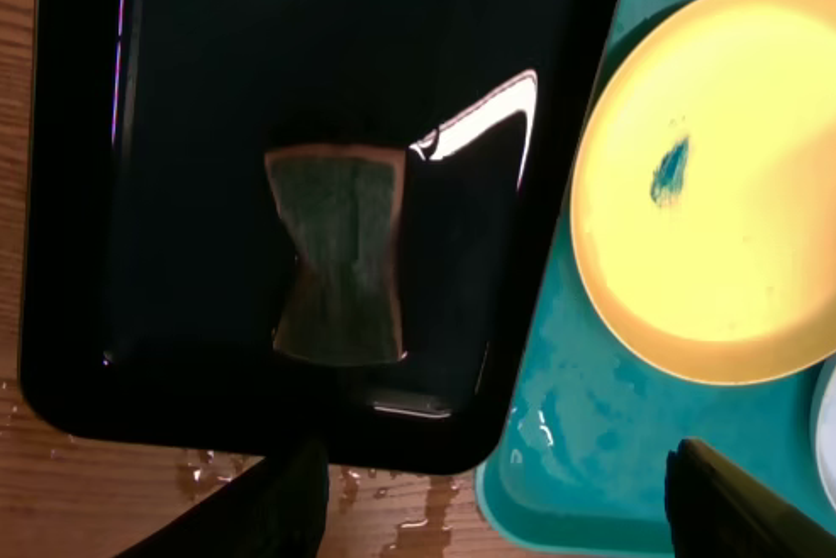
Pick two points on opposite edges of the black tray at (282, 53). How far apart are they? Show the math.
Actual size ≈ 19.2 cm
Opposite edges: (29, 193), (554, 218)
Size in pixels = √((554 − 29)² + (218 − 193)²) = 526 px
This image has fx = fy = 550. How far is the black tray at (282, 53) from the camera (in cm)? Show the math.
Distance = focal length × actual size ÷ size in pixels = 550 × 19.2 ÷ 526 = 20.1 cm
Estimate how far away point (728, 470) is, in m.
0.079
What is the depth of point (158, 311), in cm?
24.1
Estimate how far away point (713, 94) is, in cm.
25.0
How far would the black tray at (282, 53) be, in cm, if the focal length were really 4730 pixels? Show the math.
Distance = focal length × actual size ÷ size in pixels = 4730 × 19.2 ÷ 526 = 172.7 cm
